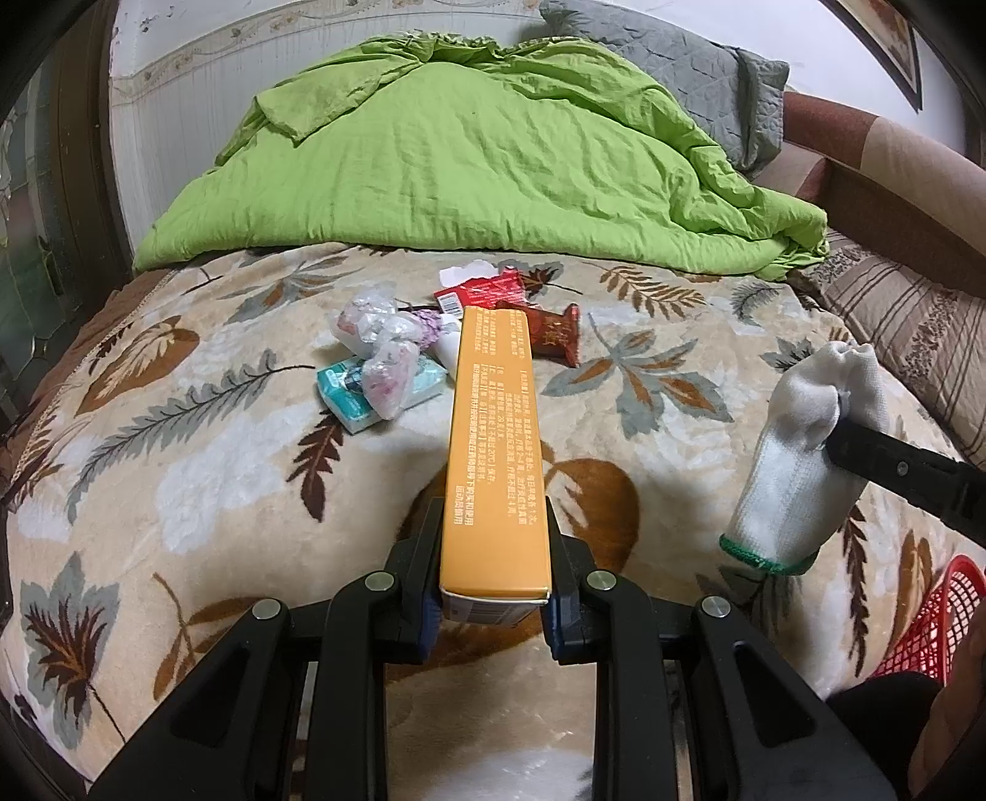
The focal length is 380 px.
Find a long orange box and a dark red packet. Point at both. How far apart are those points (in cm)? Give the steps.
Long orange box: at (493, 444), depth: about 9.8 cm
Dark red packet: at (555, 333), depth: about 28.4 cm
Gap in the image plane: about 8.3 cm
Depth gap = 28.4 - 9.8 = 18.6 cm
Distance = sqrt(gap in the image plane^2 + depth gap^2) = sqrt(8.3^2 + 18.6^2) = 20.4 cm
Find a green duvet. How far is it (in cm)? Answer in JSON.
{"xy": [469, 154], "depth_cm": 47.6}
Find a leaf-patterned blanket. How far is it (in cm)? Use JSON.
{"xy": [185, 444], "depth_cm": 20.0}
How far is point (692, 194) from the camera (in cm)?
54.4
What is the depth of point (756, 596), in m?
0.148
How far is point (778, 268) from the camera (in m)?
0.531
